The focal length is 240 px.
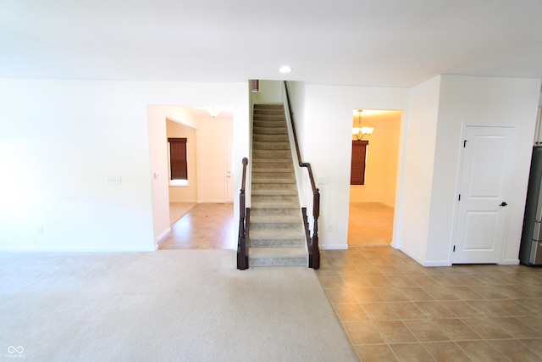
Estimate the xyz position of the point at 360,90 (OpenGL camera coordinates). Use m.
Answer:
(1.38, 1.40, -3.77)

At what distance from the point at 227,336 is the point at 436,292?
7.75ft

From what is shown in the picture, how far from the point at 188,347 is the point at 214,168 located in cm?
606

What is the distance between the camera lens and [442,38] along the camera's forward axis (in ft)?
7.02

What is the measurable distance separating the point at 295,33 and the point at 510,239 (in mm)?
4052

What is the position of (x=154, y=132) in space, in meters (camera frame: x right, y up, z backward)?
(-1.92, 0.80, -4.02)

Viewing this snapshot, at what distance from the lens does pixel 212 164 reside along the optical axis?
7.62 metres

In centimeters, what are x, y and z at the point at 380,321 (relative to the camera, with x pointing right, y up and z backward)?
(102, -131, -227)

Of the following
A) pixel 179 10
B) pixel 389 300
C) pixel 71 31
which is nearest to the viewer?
pixel 179 10

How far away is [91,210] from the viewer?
12.4 feet

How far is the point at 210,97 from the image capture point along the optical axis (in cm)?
365

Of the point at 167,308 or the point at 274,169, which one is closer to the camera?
the point at 167,308

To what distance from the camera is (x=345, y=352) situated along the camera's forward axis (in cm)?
191

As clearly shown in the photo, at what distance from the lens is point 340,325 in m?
2.22

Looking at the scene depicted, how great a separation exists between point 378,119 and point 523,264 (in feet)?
17.0

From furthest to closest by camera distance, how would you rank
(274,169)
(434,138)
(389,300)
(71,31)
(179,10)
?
(274,169) > (434,138) > (389,300) > (71,31) > (179,10)

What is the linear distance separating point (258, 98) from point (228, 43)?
4840 mm

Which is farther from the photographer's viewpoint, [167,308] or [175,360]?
[167,308]

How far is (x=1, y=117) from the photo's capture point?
3525 mm

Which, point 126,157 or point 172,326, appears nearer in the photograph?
point 172,326

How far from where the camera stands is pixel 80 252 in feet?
12.3

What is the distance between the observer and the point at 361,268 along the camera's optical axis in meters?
3.34

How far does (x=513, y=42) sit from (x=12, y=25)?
435 cm
